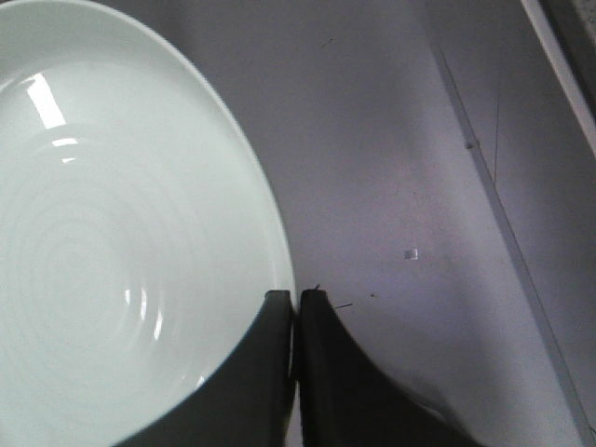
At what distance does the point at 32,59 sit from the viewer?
0.156 meters

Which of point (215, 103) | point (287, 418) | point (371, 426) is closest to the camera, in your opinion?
point (371, 426)

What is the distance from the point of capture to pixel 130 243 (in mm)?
150

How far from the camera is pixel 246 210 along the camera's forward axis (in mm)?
138

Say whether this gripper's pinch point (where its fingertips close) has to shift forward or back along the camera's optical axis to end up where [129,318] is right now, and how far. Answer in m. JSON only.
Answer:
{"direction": "forward", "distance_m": 0.030}

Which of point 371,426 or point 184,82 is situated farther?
point 184,82

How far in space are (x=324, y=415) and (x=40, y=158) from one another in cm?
14.0

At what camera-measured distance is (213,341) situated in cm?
14.1

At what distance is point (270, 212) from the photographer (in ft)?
0.448

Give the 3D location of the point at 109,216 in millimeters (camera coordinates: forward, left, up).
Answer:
(152, 62, -3)

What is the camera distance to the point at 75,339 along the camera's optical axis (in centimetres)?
15.7

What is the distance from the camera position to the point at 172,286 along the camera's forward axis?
0.479 ft

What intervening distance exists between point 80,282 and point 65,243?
0.047 feet

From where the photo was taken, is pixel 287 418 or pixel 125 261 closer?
pixel 287 418

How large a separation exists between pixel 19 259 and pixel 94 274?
3.2 centimetres

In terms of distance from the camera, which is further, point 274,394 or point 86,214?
point 86,214

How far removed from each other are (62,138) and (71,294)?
0.053 m

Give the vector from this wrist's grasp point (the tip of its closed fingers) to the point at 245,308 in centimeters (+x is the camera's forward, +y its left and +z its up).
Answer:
(1.7, 1.5, 0.0)

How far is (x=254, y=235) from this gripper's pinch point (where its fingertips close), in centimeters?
3.0

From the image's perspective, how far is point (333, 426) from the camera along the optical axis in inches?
2.45

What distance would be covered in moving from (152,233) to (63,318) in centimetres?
4.6

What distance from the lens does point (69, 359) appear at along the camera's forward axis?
0.518 ft

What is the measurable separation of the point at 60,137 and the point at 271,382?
12.5 cm

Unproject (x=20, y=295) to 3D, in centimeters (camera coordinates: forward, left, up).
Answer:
(16.4, 9.8, -3.1)

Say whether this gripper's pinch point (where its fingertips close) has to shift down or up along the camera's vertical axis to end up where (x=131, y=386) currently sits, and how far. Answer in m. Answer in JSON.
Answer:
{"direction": "down", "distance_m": 0.028}

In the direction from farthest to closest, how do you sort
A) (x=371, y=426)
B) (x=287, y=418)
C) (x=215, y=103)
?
(x=215, y=103) > (x=287, y=418) > (x=371, y=426)

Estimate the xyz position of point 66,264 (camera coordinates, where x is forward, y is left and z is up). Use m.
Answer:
(0.158, 0.078, -0.019)
